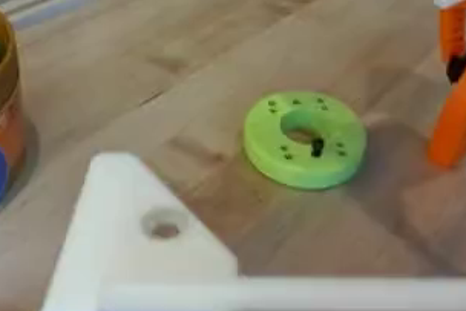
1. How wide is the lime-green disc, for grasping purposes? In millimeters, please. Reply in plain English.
The physical width of the lime-green disc comes out to 87 mm.
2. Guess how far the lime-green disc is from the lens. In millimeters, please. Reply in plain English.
The range from the camera to the lime-green disc is 423 mm.
